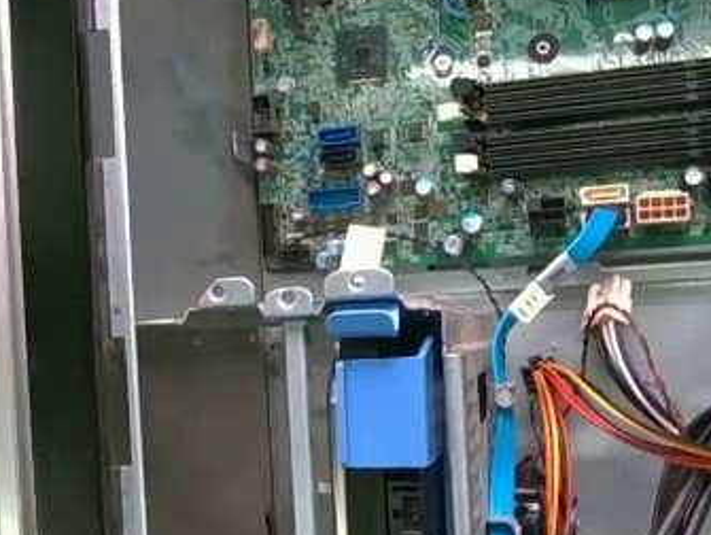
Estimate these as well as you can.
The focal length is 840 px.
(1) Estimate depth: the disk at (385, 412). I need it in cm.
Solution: The camera is 19.9 cm from the disk at (385, 412).
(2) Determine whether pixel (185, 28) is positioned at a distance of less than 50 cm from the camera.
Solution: yes
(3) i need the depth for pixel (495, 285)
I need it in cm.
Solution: The camera is 34.2 cm from pixel (495, 285).
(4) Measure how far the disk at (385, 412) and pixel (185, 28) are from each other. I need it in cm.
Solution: 17.9 cm or so.
